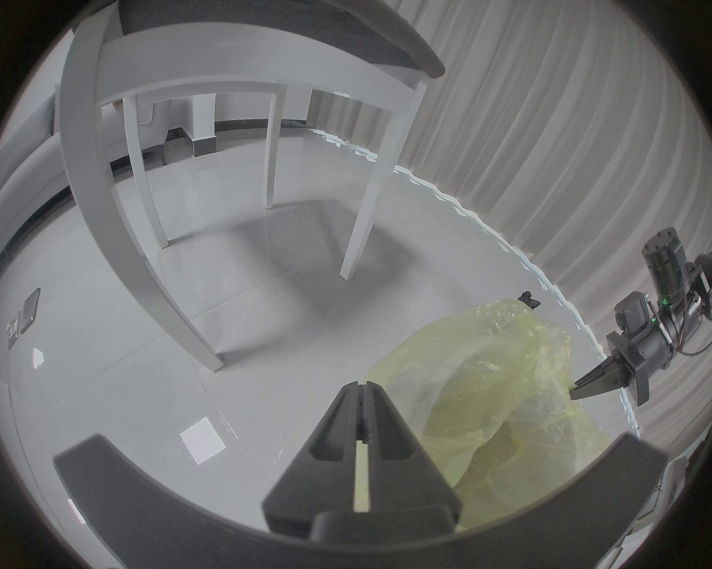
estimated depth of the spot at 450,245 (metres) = 0.753
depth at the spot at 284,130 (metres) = 1.491
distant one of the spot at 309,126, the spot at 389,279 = spot at 309,126
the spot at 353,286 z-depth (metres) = 0.457
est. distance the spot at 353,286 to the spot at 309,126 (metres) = 2.139
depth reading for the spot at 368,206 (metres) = 0.322
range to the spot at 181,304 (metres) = 0.301
